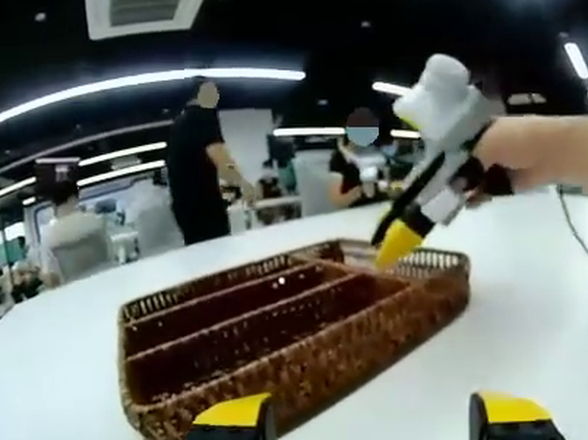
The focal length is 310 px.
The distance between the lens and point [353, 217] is one hundred nine centimetres.
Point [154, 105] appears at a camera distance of three hundred seventy-nine centimetres.
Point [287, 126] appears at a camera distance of four hundred sixteen centimetres.
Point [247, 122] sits four hundred eight centimetres from the camera.
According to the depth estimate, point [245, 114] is four hundred five centimetres from the camera.
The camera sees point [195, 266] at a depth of sixty-nine centimetres.
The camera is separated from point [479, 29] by two hundred forty-four centimetres.
